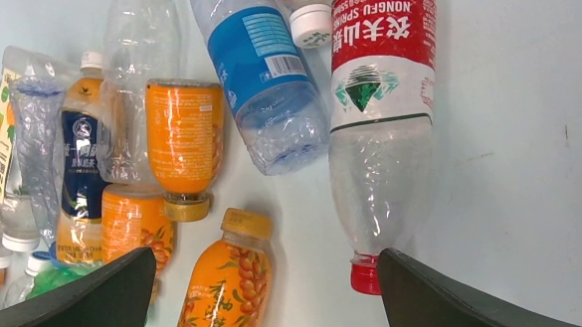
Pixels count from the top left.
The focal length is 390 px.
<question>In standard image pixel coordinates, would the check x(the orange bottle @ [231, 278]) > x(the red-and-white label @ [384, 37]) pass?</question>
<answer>No.</answer>
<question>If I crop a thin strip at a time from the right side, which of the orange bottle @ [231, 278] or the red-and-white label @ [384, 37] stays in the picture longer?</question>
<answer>The orange bottle.</answer>
